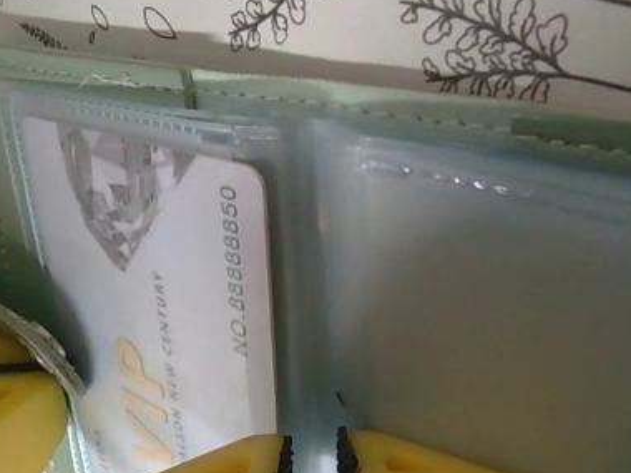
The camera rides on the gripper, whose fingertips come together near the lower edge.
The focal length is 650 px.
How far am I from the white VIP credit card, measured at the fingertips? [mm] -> 42 mm
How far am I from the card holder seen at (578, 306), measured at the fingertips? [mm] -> 46 mm
